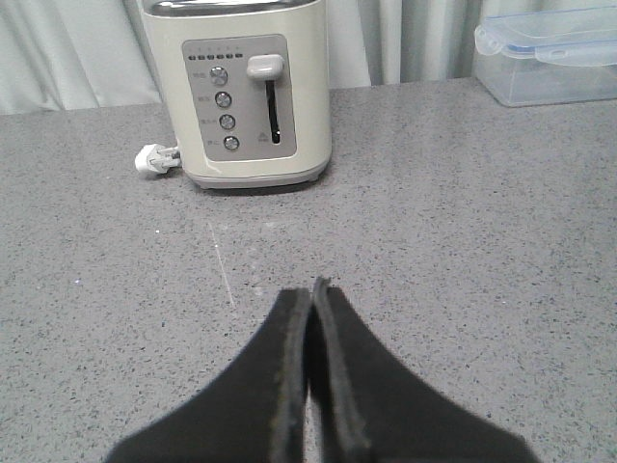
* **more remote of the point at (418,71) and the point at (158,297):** the point at (418,71)
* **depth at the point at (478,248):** 0.385 m
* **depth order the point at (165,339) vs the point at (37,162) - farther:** the point at (37,162)
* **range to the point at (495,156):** 0.493 m
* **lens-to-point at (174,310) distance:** 0.353 m
